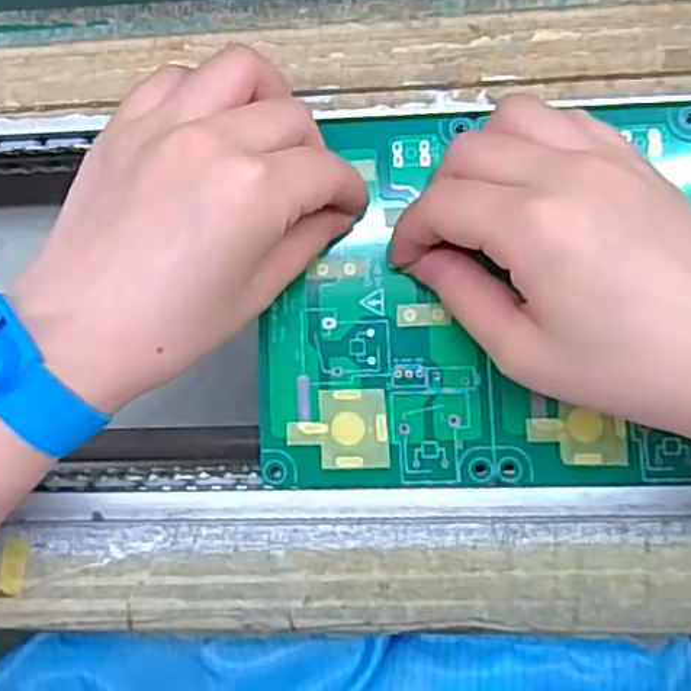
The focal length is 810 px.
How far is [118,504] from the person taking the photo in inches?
11.83

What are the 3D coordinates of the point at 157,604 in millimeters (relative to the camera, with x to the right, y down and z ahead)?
(-68, 90, 294)

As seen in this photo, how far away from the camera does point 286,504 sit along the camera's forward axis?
0.993ft

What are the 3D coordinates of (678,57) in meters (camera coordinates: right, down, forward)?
(0.120, -0.106, 0.300)

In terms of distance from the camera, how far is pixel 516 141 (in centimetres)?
26.3

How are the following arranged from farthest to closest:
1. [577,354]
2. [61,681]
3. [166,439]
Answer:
[61,681] → [166,439] → [577,354]

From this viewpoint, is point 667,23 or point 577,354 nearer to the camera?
point 577,354

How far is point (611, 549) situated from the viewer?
0.30 meters

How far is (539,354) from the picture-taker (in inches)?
10.19

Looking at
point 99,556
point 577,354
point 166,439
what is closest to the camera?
point 577,354

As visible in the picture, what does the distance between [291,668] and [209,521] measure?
17.9cm

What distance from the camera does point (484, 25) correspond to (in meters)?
0.30

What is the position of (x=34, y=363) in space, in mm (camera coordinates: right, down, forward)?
(-90, 5, 227)

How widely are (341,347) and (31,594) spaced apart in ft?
0.47

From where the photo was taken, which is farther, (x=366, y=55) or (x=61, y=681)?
(x=61, y=681)

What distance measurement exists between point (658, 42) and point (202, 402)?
0.25 metres

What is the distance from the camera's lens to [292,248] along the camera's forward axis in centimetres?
27.7

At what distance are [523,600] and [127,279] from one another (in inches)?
6.86

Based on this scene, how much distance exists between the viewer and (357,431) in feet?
1.01

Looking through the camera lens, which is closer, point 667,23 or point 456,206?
point 456,206

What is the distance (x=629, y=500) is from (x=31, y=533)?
212 millimetres

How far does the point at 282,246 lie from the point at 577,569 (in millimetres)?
149

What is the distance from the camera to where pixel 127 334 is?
0.762ft
